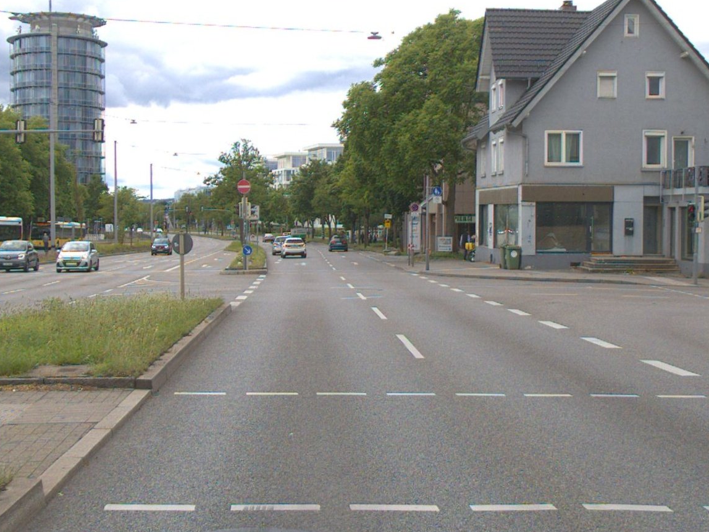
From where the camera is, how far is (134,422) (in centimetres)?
836

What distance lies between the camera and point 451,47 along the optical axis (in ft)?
199

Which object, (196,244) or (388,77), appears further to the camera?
(388,77)

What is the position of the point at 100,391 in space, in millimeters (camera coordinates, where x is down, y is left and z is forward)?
(1146, 2447, 9586)

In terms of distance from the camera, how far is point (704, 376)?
1158 cm

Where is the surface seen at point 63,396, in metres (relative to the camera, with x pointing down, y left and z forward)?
(1.15, 2.70, 9.26)

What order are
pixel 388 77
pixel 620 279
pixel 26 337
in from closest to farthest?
pixel 26 337 < pixel 620 279 < pixel 388 77

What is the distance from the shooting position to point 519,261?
4410 cm

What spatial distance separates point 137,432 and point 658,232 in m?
40.3

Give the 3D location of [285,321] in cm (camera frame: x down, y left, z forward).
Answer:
(94, 124, 1776)

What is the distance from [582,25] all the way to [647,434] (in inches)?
1702

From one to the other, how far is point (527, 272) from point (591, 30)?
11.0 meters

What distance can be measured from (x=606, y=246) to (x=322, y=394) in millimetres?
37959

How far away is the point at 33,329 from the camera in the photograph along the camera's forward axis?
1201cm

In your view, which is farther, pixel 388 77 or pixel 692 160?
pixel 388 77

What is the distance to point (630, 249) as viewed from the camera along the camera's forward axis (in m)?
44.2

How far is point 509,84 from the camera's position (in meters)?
47.1

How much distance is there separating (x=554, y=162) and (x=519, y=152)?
65.8 inches

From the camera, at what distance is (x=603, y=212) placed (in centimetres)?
4637

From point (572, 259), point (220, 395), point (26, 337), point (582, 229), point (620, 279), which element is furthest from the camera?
point (582, 229)

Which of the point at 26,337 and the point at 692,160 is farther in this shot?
the point at 692,160

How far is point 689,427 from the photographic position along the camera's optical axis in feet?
27.8

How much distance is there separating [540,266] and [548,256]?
1.72ft
